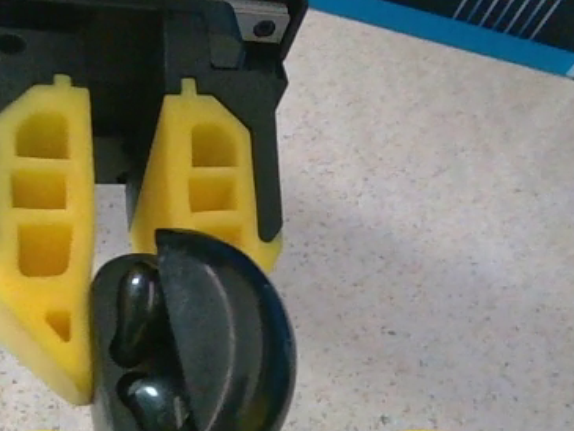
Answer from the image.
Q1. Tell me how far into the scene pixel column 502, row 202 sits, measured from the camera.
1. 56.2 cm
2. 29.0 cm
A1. 1

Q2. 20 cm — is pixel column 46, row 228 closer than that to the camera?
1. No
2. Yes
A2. 2

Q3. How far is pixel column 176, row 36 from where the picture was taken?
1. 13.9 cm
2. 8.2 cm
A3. 1

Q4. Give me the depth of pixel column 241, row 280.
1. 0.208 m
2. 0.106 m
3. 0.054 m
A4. 2

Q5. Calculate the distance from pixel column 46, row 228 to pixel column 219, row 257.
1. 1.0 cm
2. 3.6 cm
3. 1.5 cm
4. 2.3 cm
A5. 2

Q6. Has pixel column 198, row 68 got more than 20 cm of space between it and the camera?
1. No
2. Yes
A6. 1

